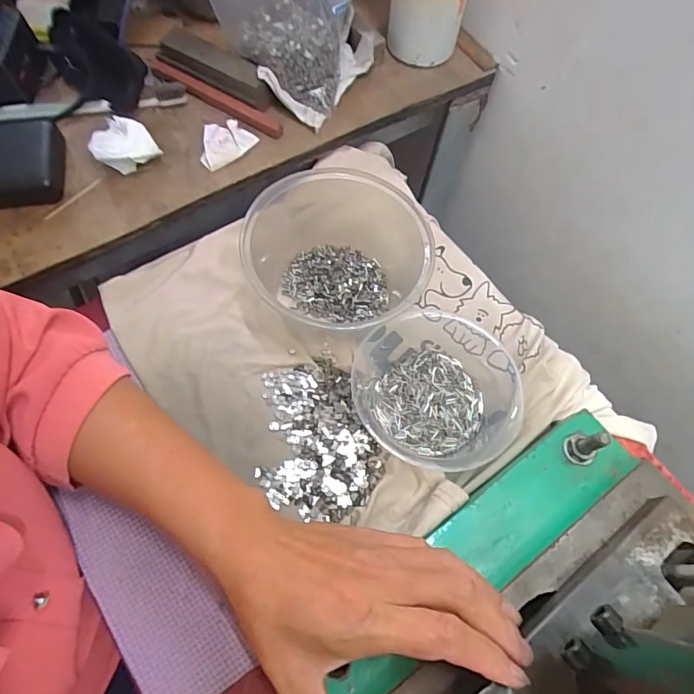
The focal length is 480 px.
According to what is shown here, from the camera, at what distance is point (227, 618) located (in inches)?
12.69

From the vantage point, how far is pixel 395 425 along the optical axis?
14.48 inches

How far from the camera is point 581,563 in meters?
0.289

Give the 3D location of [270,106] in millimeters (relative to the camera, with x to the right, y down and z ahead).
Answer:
(-72, -227, 453)

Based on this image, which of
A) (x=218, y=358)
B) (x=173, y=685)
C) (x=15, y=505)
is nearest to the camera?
(x=15, y=505)

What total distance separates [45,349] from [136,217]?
0.172 metres

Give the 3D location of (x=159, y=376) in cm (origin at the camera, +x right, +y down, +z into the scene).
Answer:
(-15.0, 2.3, 38.4)

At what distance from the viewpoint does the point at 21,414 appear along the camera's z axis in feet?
0.892

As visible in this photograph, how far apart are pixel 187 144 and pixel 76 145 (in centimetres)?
9.8

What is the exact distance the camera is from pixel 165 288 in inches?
16.23

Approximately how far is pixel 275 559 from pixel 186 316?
0.229m

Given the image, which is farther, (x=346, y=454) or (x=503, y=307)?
(x=503, y=307)

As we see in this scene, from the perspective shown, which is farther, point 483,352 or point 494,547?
point 483,352

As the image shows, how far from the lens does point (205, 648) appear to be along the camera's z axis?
316mm

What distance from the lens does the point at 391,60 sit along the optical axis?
50.2cm

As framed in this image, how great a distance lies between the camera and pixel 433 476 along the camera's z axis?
1.160 ft

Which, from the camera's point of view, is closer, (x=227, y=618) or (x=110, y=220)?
(x=227, y=618)

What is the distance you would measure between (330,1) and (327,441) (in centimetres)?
38.5

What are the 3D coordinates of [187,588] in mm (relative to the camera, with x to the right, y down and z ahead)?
(-109, 165, 328)

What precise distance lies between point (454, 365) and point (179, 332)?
0.748ft

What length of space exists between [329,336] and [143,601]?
9.15 inches

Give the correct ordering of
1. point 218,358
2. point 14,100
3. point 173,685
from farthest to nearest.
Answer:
1. point 14,100
2. point 218,358
3. point 173,685

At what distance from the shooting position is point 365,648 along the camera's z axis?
219mm
